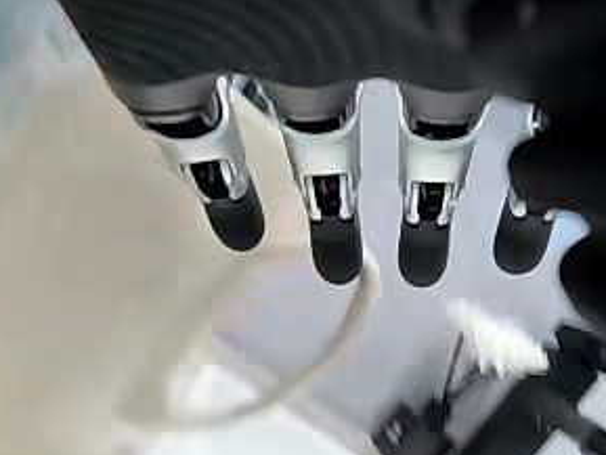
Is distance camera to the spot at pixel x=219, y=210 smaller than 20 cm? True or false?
True

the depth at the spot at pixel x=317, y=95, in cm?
That's 11.0 cm.

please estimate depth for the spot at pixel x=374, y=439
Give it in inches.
Approximately 20.5 in.

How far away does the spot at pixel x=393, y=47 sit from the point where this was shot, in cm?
Around 8.4 cm.

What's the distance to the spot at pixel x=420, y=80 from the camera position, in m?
I'd say 0.090 m.

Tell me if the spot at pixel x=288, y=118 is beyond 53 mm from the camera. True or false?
True

